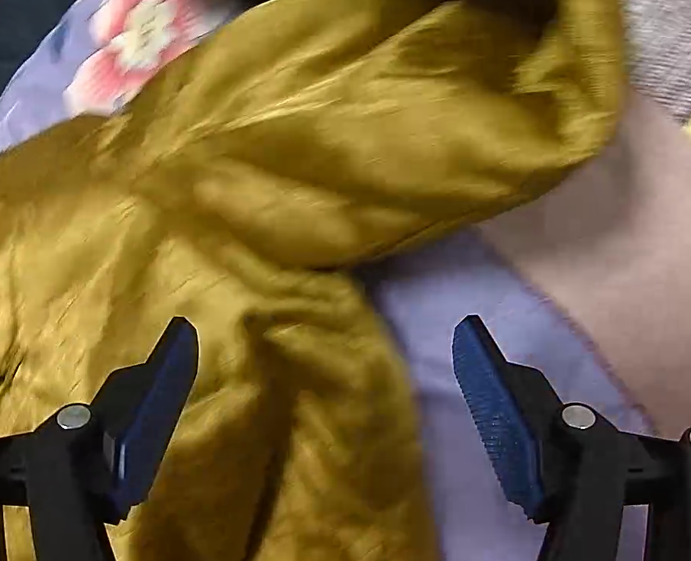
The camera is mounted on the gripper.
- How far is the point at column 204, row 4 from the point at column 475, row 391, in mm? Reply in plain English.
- The 3D distance between the point at column 204, row 4 and the point at column 475, row 391 comes to 289 millimeters.
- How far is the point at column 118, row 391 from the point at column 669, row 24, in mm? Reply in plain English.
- The 3D distance between the point at column 118, row 391 and the point at column 669, row 24 comes to 266 millimeters.
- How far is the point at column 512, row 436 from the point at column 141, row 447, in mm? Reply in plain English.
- The 3D distance between the point at column 512, row 436 and the point at column 141, row 447 comes to 69 millimeters.
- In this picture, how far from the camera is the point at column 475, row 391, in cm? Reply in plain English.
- The camera sees the point at column 475, row 391 at a depth of 10.5 centimeters.
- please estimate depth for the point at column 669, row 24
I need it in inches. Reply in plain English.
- Looking through the camera, the point at column 669, row 24 is about 6.5 inches away.
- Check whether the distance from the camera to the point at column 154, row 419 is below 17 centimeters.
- yes
